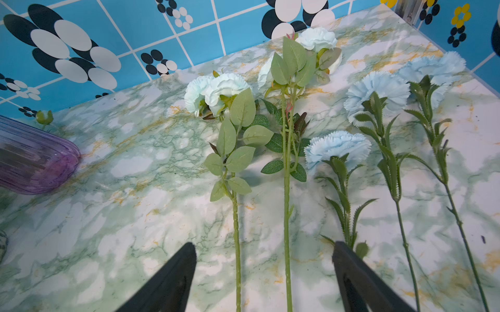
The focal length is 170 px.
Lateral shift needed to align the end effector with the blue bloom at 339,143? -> Right: 8.4 cm
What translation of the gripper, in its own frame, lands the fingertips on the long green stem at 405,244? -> Right: 14.3 cm / down: 6.6 cm / forward: 5.5 cm
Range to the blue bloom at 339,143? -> 18.8 cm
